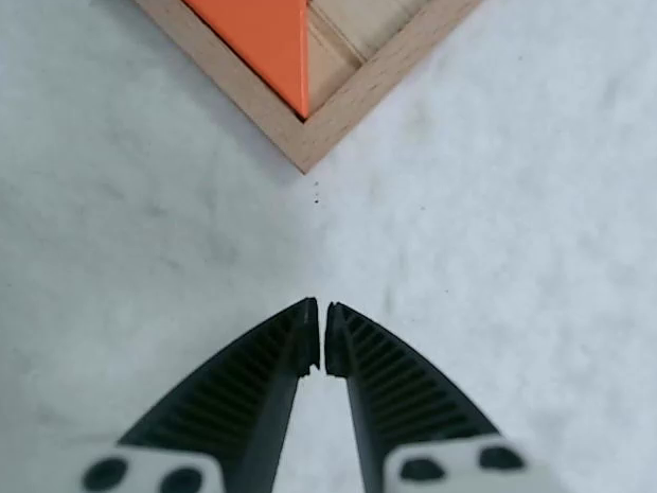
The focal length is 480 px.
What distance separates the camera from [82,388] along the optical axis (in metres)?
0.151

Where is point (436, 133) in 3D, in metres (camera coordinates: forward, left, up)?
(0.143, -0.032, 0.034)

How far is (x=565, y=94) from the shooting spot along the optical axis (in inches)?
5.61

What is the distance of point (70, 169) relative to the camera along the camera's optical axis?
14.3 centimetres

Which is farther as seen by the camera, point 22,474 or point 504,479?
point 22,474

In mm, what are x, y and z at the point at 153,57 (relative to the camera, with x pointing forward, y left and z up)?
(140, 51, 55)

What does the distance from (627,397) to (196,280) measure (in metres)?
0.141

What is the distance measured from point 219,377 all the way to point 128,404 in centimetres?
7.0

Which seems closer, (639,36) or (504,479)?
(504,479)

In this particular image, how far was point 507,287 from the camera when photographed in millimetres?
149

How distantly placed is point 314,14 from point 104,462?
4.72 inches

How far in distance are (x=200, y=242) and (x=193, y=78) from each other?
4.8cm

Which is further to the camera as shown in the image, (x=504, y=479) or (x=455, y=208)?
(x=455, y=208)

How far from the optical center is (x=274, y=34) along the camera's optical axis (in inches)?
5.02

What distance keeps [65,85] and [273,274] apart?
0.083 meters

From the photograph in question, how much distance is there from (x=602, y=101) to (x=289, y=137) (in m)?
0.093

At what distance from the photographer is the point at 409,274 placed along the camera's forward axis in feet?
0.486

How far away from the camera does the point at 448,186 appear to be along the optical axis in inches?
5.72

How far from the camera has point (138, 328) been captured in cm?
14.9

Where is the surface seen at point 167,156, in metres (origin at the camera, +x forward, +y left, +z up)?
(0.143, 0.048, 0.027)

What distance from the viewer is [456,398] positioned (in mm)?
93
